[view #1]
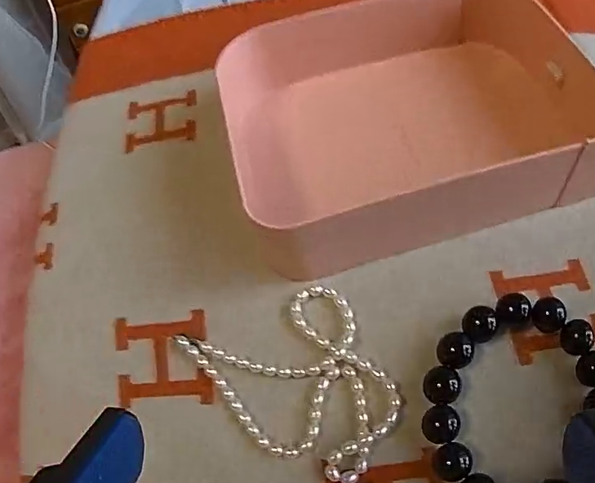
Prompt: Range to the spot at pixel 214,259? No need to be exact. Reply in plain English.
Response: 237 millimeters or so.

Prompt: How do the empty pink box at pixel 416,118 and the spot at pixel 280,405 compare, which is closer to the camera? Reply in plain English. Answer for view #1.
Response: The spot at pixel 280,405, I think.

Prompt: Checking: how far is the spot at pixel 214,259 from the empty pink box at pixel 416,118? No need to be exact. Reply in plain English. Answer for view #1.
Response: Straight line: 129 millimeters.

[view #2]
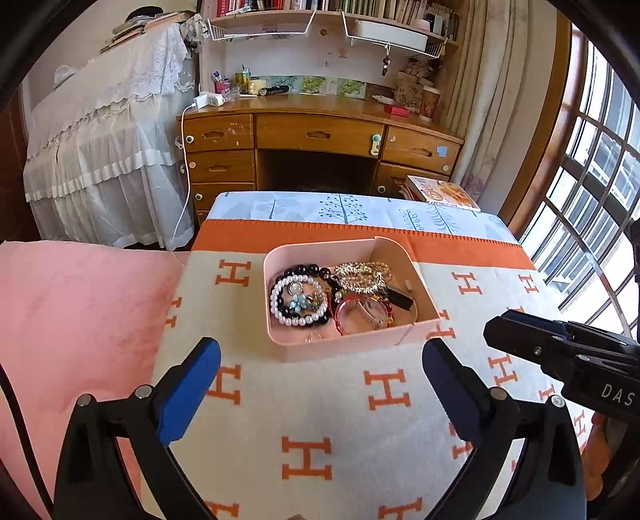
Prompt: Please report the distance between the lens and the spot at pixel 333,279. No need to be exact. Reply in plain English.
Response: That's 302 millimeters.

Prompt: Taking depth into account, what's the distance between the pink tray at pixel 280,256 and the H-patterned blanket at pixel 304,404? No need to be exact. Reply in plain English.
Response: They're about 172 millimeters apart.

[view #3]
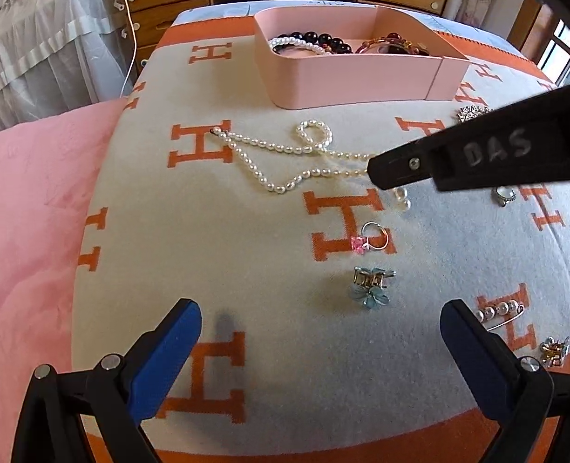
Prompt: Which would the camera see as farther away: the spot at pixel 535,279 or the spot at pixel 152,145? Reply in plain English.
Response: I'd go with the spot at pixel 152,145.

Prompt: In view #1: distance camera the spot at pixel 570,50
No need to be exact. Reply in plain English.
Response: Roughly 214 millimeters from the viewpoint.

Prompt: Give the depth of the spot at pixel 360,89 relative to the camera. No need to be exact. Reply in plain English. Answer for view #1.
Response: I'd say 275 millimeters.

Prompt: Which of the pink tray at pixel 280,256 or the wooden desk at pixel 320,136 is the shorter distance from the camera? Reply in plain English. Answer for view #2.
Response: The pink tray, it seems.

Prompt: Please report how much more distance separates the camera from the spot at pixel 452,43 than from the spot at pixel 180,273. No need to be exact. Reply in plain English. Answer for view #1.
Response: About 46 millimeters further away.

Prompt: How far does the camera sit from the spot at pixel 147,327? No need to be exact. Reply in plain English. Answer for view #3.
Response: Depth: 131 millimeters.

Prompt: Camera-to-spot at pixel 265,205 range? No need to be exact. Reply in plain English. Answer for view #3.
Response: Estimated at 164 millimeters.

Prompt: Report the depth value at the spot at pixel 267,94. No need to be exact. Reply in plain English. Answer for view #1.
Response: About 278 millimeters from the camera.

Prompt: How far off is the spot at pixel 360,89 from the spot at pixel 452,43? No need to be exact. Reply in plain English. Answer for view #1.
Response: That's roughly 69 millimeters.

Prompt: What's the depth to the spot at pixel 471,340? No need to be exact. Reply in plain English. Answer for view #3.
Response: 76 millimeters, roughly.

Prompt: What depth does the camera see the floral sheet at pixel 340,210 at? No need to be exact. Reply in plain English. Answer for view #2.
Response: Looks like 433 millimeters.

